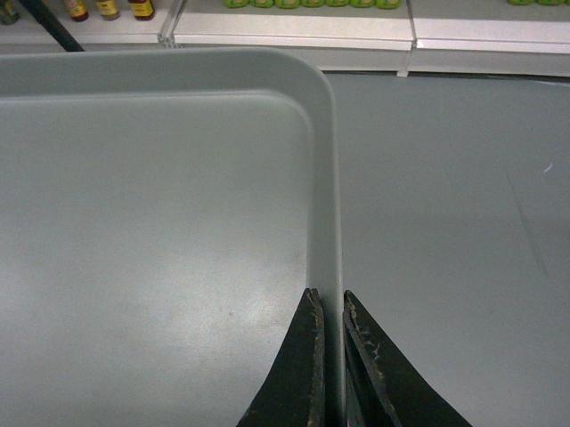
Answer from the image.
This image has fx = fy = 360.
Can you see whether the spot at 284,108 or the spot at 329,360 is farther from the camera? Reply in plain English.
The spot at 284,108 is the more distant one.
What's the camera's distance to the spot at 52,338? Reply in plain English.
Its depth is about 10.4 cm.
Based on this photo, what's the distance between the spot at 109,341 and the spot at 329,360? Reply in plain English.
6.5 cm or so.
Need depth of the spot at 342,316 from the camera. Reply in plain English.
Its depth is about 8.2 cm.
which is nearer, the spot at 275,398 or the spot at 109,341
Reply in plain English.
The spot at 275,398 is nearer.
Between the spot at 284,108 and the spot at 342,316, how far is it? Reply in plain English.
Roughly 8.9 cm.
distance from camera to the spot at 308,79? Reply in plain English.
Roughly 12.8 cm from the viewpoint.
